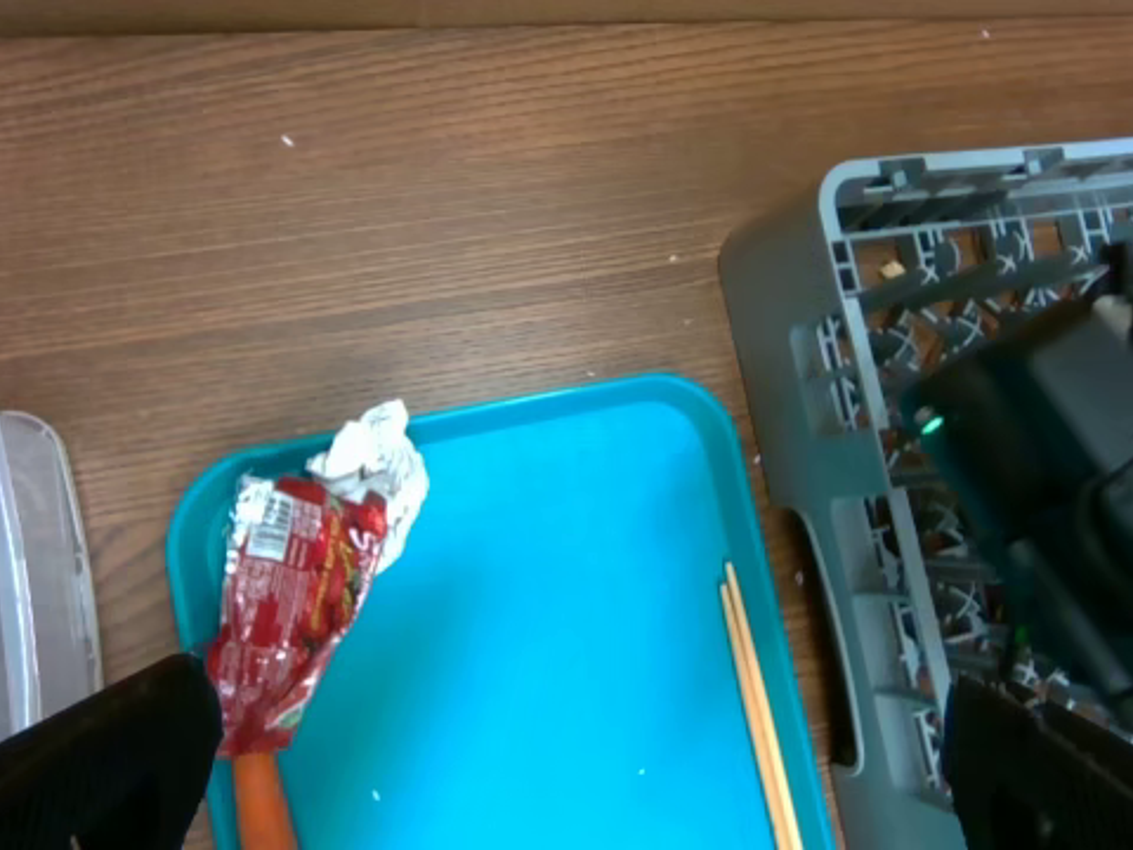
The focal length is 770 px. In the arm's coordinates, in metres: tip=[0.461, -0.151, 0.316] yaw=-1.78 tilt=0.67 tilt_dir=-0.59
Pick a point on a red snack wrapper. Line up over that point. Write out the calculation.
Red snack wrapper: pixel (305, 541)
Going straight down, the gripper lands at: (404, 585)
Error right in the picture ≈ -0.049 m
Error up in the picture ≈ 0.021 m
Picture right, in the arm's axes = (cos(yaw), sin(yaw)) = (cos(-1.78), sin(-1.78)) = (-0.208, -0.978)
Picture up, in the arm's axes = (-sin(yaw), cos(yaw)) = (0.978, -0.208)
Move = error right × picture right + error up × picture up = -0.049 × (-0.208, -0.978) + 0.021 × (0.978, -0.208) = (0.031, 0.044) m
Goal = tip + move = (0.461, -0.151) + (0.031, 0.044) = (0.492, -0.107) m
Length of the move = √(0.031² + 0.044²) = 0.054 m
Lined up before moving (within 0.02 m)? 0.054 ≥ 0.02, so no
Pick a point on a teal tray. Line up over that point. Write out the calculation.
Teal tray: pixel (525, 721)
Going straight down, the gripper lands at: (404, 585)
Error right in the picture ≈ 0.065 m
Error up in the picture ≈ -0.071 m
Picture right, in the arm's axes = (cos(yaw), sin(yaw)) = (cos(-1.78), sin(-1.78)) = (-0.208, -0.978)
Picture up, in the arm's axes = (-sin(yaw), cos(yaw)) = (0.978, -0.208)
Move = error right × picture right + error up × picture up = 0.065 × (-0.208, -0.978) + (-0.071) × (0.978, -0.208) = (-0.083, -0.049) m
Goal = tip + move = (0.461, -0.151) + (-0.083, -0.049) = (0.378, -0.200) m
Length of the move = √((-0.083)² + (-0.049)²) = 0.096 m
Lined up before moving (within 0.02 m)? 0.096 ≥ 0.02, so no
